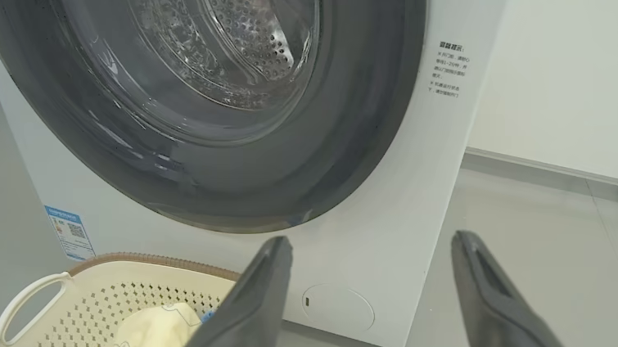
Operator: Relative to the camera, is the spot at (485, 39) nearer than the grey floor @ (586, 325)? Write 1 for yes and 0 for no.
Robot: 1
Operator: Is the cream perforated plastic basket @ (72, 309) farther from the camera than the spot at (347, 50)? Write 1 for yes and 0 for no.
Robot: 1
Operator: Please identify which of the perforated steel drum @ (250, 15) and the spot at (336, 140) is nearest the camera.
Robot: The nearer to the camera, of the perforated steel drum @ (250, 15) and the spot at (336, 140), is the spot at (336, 140).
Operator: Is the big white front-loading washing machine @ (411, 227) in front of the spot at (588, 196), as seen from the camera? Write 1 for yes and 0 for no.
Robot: 1
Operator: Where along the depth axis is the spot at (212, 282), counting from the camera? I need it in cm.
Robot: The spot at (212, 282) sits 55.7 cm from the camera.
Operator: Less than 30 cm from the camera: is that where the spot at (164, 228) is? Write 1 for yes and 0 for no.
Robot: 0
